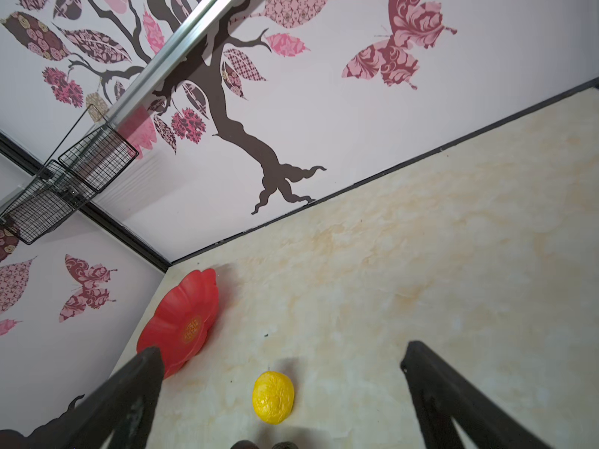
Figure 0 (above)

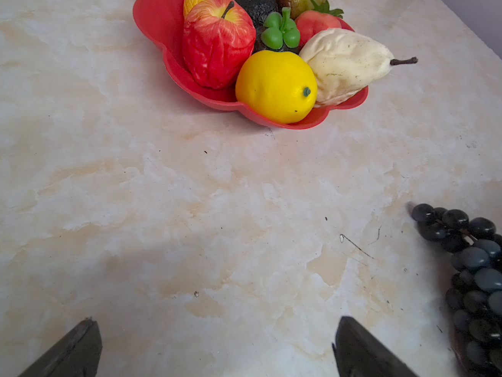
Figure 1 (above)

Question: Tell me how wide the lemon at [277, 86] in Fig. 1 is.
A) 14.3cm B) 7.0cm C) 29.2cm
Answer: B) 7.0cm

